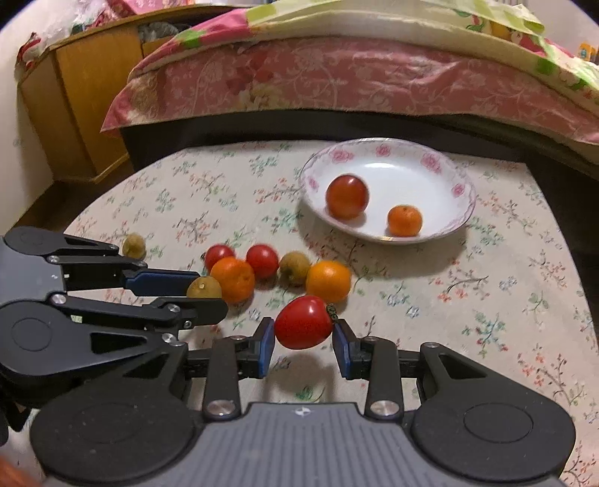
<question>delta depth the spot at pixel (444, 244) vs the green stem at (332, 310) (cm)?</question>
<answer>Approx. 10.3 centimeters.</answer>
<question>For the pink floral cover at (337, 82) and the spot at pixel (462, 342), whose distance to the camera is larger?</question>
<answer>The pink floral cover at (337, 82).</answer>
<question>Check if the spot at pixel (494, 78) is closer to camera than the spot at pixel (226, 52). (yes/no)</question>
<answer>Yes.</answer>
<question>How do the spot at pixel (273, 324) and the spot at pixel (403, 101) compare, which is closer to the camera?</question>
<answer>The spot at pixel (273, 324).</answer>
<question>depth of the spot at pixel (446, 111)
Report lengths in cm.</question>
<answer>Approx. 30.2 centimeters.</answer>
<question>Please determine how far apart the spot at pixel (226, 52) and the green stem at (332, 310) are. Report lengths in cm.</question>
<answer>Approx. 44.0 centimeters.</answer>
